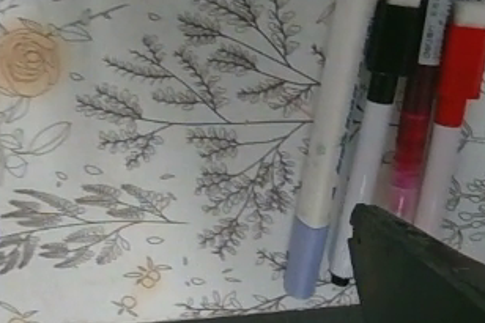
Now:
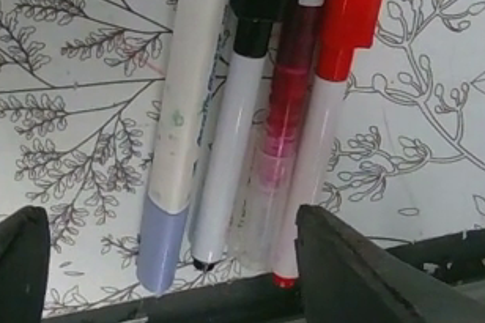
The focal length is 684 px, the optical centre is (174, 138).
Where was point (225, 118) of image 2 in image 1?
[360, 156]
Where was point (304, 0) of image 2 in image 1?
[423, 60]
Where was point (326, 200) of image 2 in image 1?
[449, 237]
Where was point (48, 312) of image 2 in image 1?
[209, 313]
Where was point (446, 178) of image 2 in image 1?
out of view
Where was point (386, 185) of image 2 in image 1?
out of view
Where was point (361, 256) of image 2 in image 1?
on the gripper
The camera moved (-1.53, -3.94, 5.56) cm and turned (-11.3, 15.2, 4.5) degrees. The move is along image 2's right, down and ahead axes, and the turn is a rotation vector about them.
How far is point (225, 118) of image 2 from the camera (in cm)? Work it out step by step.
Same point in image 1: (360, 156)
Lens distortion: small
Without the rotation = (360, 156) rotated by (11.3, -15.2, -4.5) degrees = (171, 14)
Shift in y = 14 - 118 = -104 px
Pixels from centre = 14 - 138 = -124 px
Depth = (focal length * move down - pixels from centre * move ahead) / shift = (684 * (-3.94) - (-124) * 5.56) / (-104) = (-2694.96 - (-689.44)) / (-104) = -2005.52 / (-104) = 19.3 cm
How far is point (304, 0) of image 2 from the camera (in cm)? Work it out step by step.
Same point in image 1: (423, 60)
Lens distortion: small
Without the rotation = (423, 60) rotated by (11.3, -15.2, -4.5) degrees = (226, -86)
Shift in y = -86 - 0 = -86 px
Pixels from centre = -86 - 138 = -224 px
Depth = (focal length * move down - pixels from centre * move ahead) / shift = (684 * (-3.94) - (-224) * 5.56) / (-86) = (-2694.96 - (-1245.44)) / (-86) = -1449.52 / (-86) = 16.9 cm
